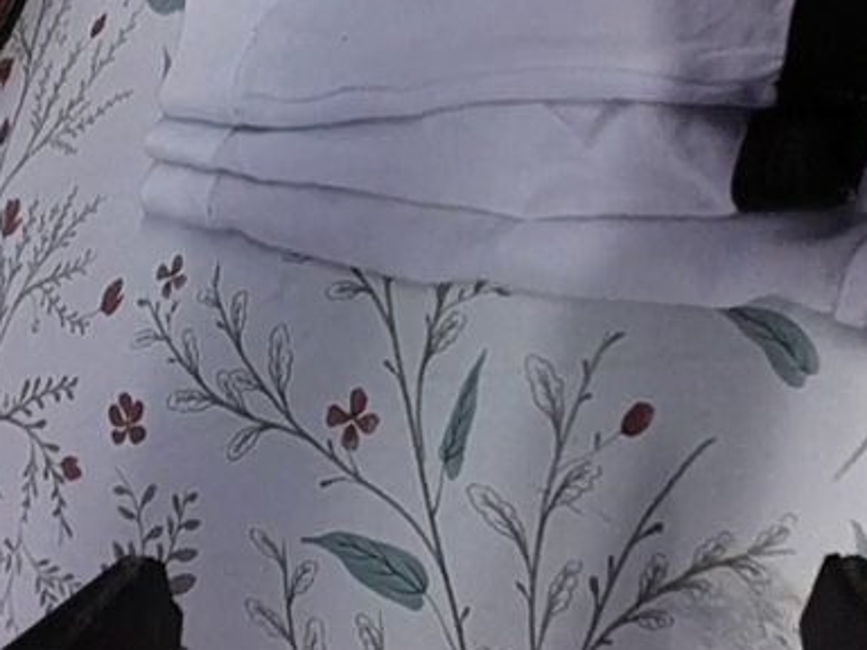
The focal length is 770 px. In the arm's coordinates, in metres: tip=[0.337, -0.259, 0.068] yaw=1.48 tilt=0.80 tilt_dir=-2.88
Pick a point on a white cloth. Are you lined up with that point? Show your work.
White cloth: pixel (482, 84)
Where the gripper would land if it went straight down: (597, 546)
Gap right in the picture ≈ -0.023 m
Gap up in the picture ≈ 0.106 m
Picture right, in the arm's axes = (cos(yaw), sin(yaw)) = (cos(1.48), sin(1.48)) = (0.091, 0.996)
Picture up, in the arm's axes = (-sin(yaw), cos(yaw)) = (-0.996, 0.091)
Move = gap right × picture right + gap up × picture up = -0.023 × (0.091, 0.996) + 0.106 × (-0.996, 0.091) = (-0.108, -0.013) m
Target = tip + move = (0.337, -0.259) + (-0.108, -0.013) = (0.229, -0.272) m
Distance to move = √((-0.108)² + (-0.013)²) = 0.109 m
Lined up (within 0.02 m)? 0.109 ≥ 0.02, so no
